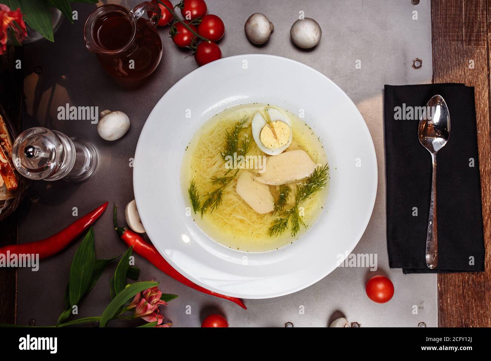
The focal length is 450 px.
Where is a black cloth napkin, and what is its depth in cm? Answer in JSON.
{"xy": [419, 184], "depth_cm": 51.8}
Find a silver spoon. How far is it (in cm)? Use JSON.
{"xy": [434, 144], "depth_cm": 51.4}
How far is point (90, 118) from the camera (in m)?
0.538
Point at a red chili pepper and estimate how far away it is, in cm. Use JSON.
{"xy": [162, 261], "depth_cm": 52.3}
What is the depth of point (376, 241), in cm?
52.5
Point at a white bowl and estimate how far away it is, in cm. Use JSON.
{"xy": [290, 97], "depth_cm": 52.0}
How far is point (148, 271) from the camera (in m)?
0.530
